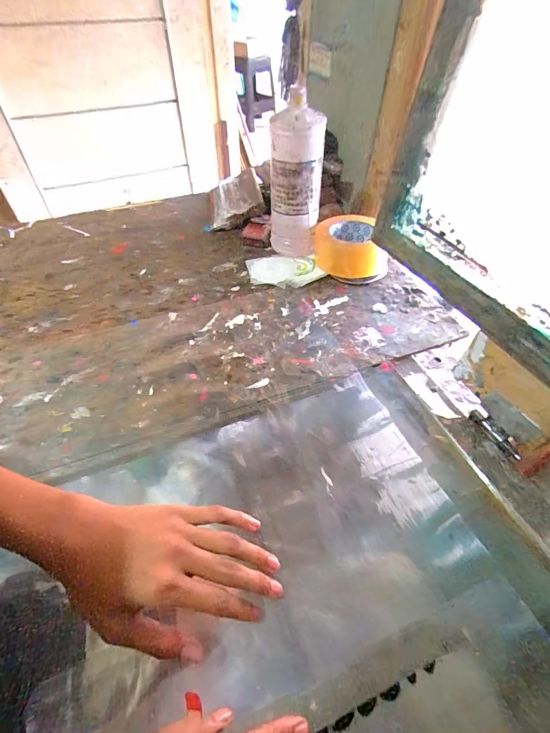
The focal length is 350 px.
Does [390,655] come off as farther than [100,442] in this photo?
No

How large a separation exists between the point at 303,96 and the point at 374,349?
1.149 feet

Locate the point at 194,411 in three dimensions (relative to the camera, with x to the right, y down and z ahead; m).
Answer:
(-0.095, 0.053, 0.419)

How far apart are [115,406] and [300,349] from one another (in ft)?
0.81

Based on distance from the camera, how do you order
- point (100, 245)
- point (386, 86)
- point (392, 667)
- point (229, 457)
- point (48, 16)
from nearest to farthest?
point (392, 667) → point (229, 457) → point (386, 86) → point (100, 245) → point (48, 16)

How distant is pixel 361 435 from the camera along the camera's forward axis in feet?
1.30

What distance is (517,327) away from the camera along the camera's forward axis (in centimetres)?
34.7

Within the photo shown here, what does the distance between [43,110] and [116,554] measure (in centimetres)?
137.4

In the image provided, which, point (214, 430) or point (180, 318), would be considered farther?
point (180, 318)

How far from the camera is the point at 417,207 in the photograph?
0.43m

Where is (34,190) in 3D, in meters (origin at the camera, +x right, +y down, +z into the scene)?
(-0.828, -0.604, 1.212)

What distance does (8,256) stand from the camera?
62.4 centimetres

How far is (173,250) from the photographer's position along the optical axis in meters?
0.65

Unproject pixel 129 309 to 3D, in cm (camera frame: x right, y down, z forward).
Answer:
(-22.1, -8.6, 53.4)

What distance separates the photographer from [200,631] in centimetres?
27.8

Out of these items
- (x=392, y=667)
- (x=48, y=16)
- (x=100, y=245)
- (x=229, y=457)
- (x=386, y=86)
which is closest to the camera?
(x=392, y=667)

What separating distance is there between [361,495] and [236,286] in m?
0.37

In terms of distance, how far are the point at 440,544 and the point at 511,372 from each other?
187mm

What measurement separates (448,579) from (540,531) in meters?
0.11

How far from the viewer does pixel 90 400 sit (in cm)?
43.0

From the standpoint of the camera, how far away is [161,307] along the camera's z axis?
1.765 ft

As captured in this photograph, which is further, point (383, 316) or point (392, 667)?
point (383, 316)

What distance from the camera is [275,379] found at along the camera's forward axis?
1.484 ft
